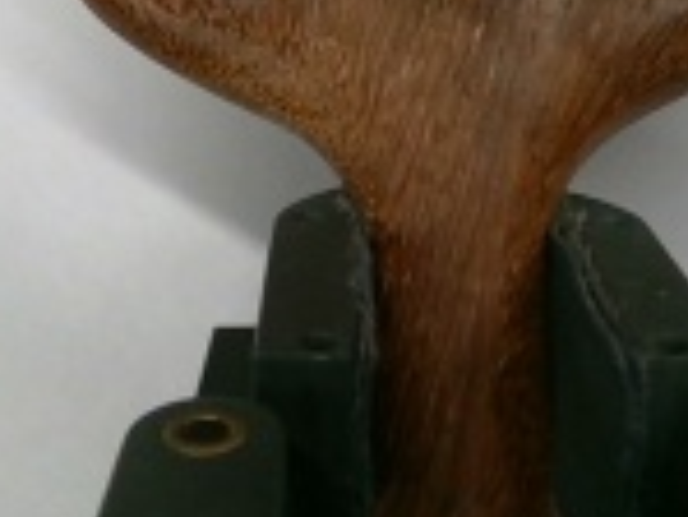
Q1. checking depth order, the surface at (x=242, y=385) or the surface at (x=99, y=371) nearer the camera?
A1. The surface at (x=242, y=385) is closer.

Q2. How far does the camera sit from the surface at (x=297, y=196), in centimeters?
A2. Roughly 14.0 cm from the viewpoint.

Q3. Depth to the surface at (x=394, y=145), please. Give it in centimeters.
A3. Roughly 8.8 cm.

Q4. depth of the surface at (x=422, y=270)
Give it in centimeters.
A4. The camera is 8.9 cm from the surface at (x=422, y=270).

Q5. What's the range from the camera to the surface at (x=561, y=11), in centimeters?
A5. Looks like 8.6 cm.

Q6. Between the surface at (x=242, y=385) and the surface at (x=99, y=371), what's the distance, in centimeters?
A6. They're about 5.8 cm apart.

